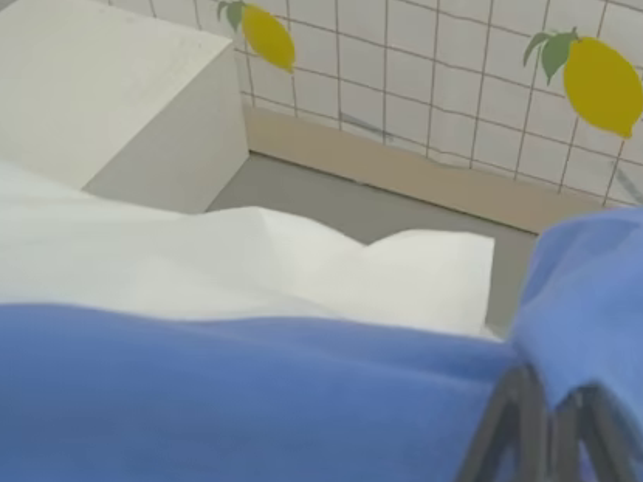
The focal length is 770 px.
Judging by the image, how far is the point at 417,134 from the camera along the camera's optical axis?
80.9 cm

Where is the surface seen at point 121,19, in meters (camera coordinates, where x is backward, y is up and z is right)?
(-0.862, 0.219, -0.192)

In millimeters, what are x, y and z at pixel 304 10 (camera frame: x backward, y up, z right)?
(-774, 217, -11)

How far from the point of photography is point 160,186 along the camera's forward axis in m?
0.791

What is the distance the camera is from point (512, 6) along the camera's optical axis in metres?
0.673

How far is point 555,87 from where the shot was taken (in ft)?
2.301

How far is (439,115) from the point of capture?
0.783m

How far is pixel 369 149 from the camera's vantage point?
2.797 ft

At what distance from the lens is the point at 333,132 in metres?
0.860

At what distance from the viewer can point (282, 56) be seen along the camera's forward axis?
32.29 inches

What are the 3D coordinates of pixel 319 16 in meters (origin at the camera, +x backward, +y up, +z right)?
(-0.770, 0.211, 0.003)

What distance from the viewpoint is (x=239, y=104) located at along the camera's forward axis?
2.898 feet
